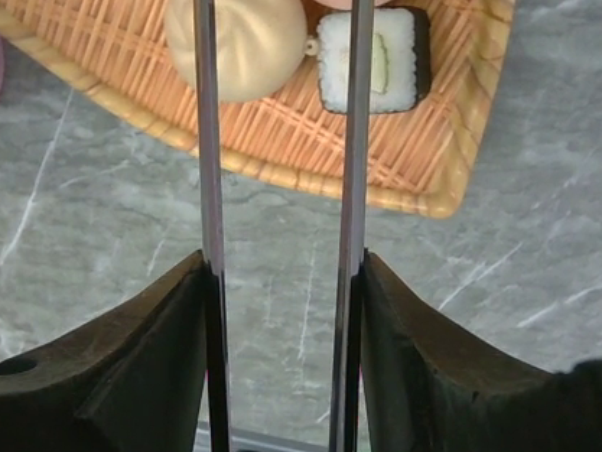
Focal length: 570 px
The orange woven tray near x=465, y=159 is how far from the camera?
Roughly 23 cm.
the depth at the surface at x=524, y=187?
Roughly 28 cm.
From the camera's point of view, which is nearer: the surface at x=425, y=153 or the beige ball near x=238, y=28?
The beige ball near x=238, y=28.
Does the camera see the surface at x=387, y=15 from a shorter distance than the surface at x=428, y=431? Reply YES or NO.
NO.
